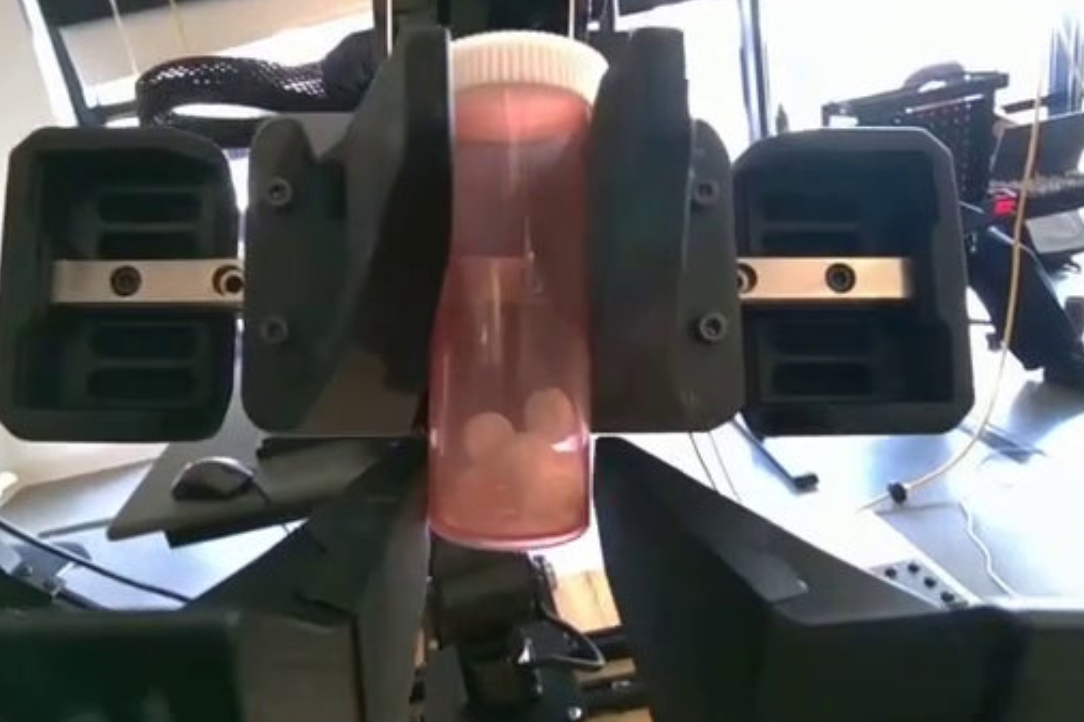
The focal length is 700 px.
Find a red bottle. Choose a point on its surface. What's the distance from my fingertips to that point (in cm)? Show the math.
Where the fingertips would meet: pixel (525, 463), depth ≈ 10.9 cm
Red bottle: pixel (506, 301), depth ≈ 10.1 cm
Ahead = object depth − fingertip depth = 10.1 − 10.9 = -0.8 cm
Right of the fingertips ≈ -0.4 cm
Down from the fingertips ≈ -2.5 cm
Total distance = √(ahead² + right² + down²) = √((-0.8)² + (-0.4)² + (-2.5)²) = 2.7 cm
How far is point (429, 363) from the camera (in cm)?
10.5
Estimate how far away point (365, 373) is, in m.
0.11
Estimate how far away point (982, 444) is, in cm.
227.3
